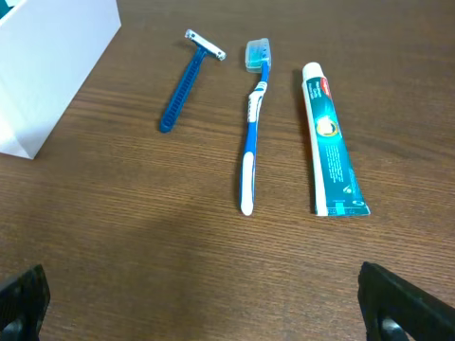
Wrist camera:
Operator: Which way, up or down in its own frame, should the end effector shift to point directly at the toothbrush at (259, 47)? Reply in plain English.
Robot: In the gripper's own frame, pointing straight at the toothbrush at (259, 47) requires the gripper to move up.
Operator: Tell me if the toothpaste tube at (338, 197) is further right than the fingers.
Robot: Yes.
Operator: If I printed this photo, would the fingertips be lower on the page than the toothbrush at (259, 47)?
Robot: Yes.
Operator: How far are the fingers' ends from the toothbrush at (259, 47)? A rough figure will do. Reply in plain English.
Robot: Distance from the claw tips to the toothbrush at (259, 47) is estimated at 26 cm.
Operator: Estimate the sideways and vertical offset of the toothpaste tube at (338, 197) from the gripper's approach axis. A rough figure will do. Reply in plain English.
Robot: Aligning the claw with the toothpaste tube at (338, 197) in the end effector's frame takes 10 cm right and 3 cm down.
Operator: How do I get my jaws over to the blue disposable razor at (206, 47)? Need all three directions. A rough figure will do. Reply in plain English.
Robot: For the jaws to reach the blue disposable razor at (206, 47), they need to travel 1 cm right, 5 cm up and 25 cm forward.
